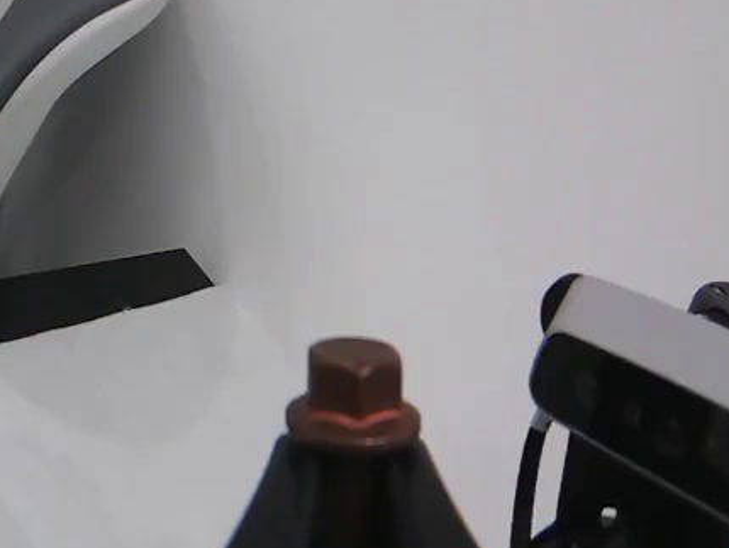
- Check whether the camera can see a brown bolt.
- Yes
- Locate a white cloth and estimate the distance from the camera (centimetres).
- White cloth not visible
